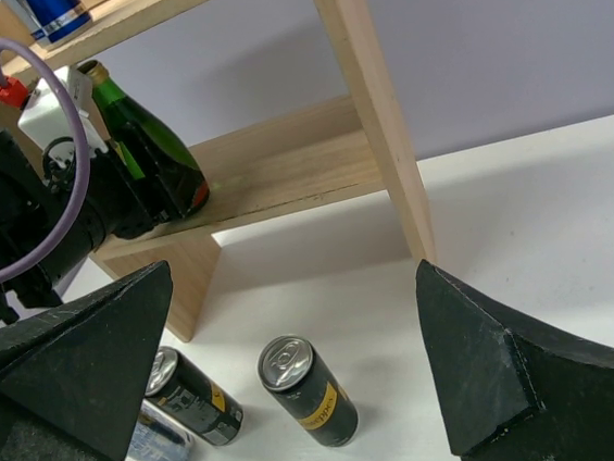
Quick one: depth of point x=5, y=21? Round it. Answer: Roughly 48 cm.
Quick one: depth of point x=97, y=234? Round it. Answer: Roughly 35 cm.
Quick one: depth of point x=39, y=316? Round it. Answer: Roughly 10 cm.
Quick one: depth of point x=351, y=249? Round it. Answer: Roughly 66 cm.
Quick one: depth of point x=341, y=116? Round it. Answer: Roughly 52 cm.
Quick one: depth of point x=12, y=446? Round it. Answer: Roughly 7 cm.
